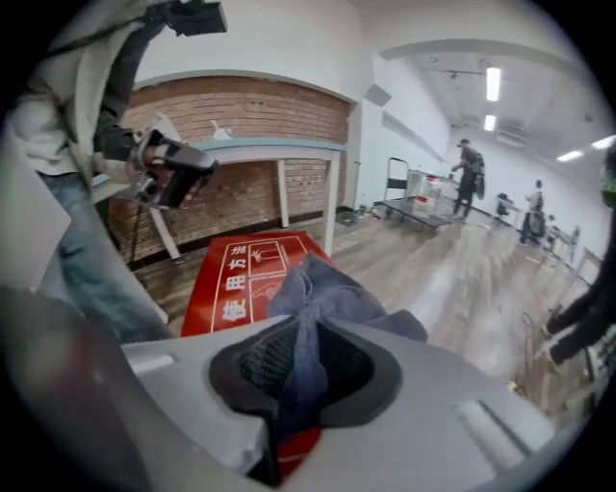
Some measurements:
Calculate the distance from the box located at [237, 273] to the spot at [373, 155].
203 cm
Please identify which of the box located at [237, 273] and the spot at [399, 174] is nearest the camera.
The box located at [237, 273]
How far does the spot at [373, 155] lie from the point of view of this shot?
157 cm
